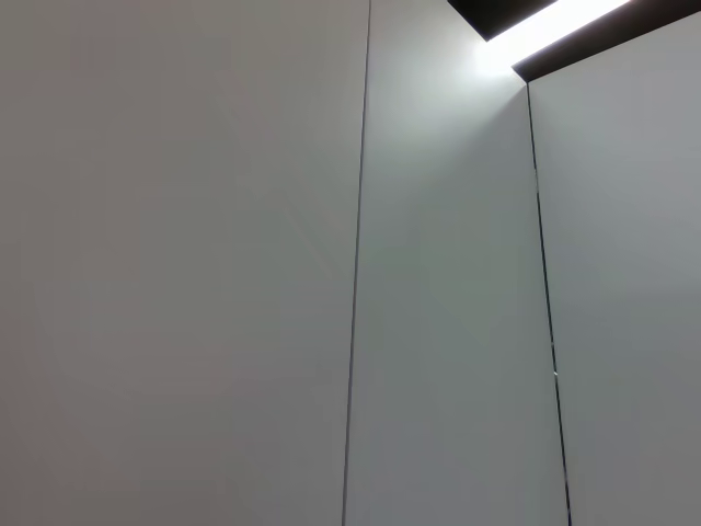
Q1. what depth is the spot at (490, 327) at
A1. About 33.8 in.

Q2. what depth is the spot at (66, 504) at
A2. About 15.7 in.

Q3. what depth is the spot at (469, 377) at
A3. About 30.9 in.

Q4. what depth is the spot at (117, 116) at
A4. About 18.5 in.

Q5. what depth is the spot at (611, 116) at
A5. About 41.0 in.

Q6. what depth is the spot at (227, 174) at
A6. About 21.3 in.

